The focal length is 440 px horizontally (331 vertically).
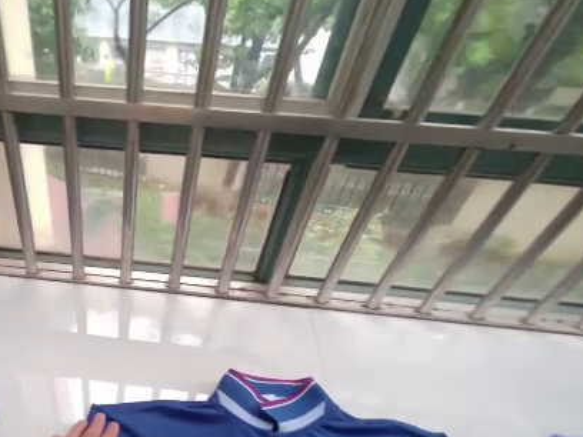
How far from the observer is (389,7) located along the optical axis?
697mm

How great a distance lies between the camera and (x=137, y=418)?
0.514m

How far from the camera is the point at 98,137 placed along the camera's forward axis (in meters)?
0.758

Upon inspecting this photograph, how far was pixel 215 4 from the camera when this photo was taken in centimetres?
64.1
